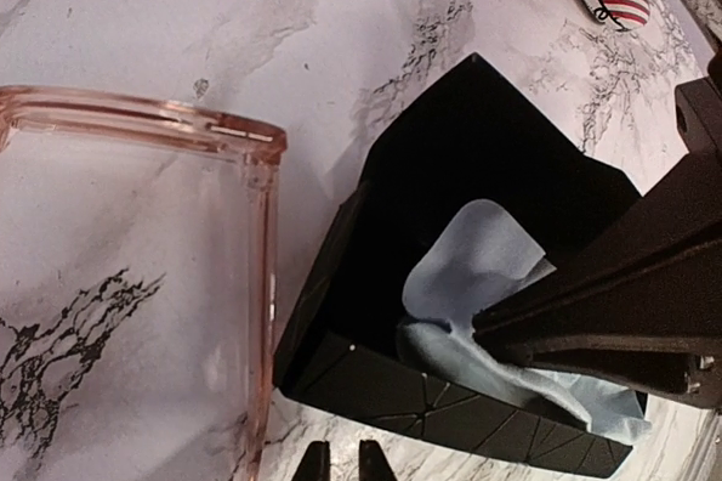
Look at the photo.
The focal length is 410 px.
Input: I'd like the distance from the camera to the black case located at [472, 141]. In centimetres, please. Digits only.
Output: 10.4
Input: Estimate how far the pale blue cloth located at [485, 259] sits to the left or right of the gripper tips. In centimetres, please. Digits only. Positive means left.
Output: -4.2
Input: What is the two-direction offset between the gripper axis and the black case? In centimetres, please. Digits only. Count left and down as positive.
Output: -3.4, -6.9
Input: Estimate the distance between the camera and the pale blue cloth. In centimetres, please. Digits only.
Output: 11.8
